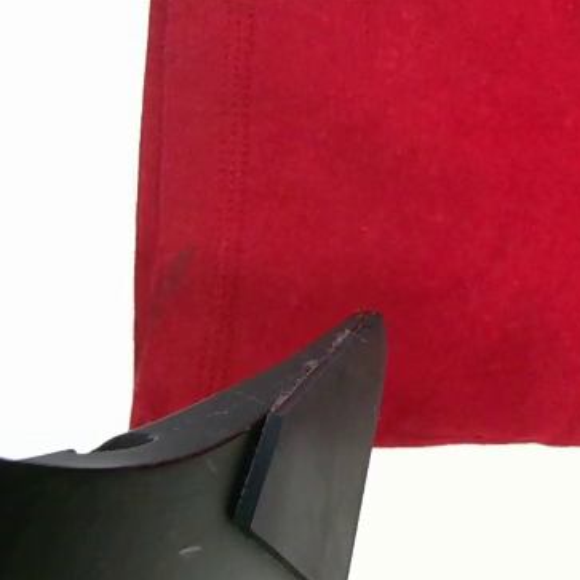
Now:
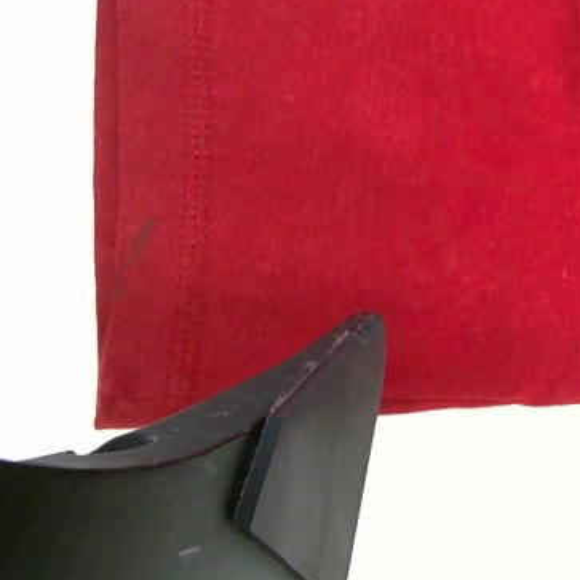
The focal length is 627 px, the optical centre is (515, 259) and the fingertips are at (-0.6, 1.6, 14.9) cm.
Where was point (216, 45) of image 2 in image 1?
[255, 84]
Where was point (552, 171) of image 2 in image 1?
out of view
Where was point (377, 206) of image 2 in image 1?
[404, 243]
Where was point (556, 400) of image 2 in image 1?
[574, 441]
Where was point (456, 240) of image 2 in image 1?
[480, 278]
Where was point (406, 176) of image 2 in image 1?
[434, 214]
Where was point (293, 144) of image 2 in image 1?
[324, 180]
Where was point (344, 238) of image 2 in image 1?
[370, 273]
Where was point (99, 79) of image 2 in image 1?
[146, 115]
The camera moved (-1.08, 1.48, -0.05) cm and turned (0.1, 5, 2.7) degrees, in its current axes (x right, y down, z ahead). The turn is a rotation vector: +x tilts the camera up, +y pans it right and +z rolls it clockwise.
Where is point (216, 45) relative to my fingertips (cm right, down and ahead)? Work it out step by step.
In image 1: (255, 84)
Lens distortion: small
With the camera's turn undone = (255, 84) rotated by (-0.1, -5, -2.7) degrees = (180, 92)
Shift in y = 92 - 45 = 47 px
Pixels from centre = 92 - 259 = -167 px
Depth = (focal length * move down - pixels from centre * move ahead) / shift = (627 * 1.48 - (-167) * (-0.05)) / 47 = (927.96 - 8.35) / 47 = 919.61 / 47 = 19.6 cm
Right of the camera ~ -9.5 cm
Down from the camera ~ -6.8 cm
From the fingertips = (right, down, depth) - fingertips = (-9.5, -6.8, 19.6) - (-0.6, 1.6, 14.9) = (-8.9, -8.4, 4.7) cm
Between the fingers? no
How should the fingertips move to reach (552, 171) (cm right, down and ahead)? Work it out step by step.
In image 1: out of view, so can't triangulate
Estimated depth ~ 23.4 cm
Right of the camera = (x - centre x) * depth / focal length = (552 - 515) * 23.4 / 627 = 1.4 cm
Down from the camera = (y - centre y) * depth / focal length = (171 - 259) * 23.4 / 627 = -3.3 cm
From the fingertips = (right, down, depth) - fingertips = (1.4, -3.3, 23.4) - (-0.6, 1.6, 14.9) = (2.0, -4.9, 8.5) cm
Between the fingers? no
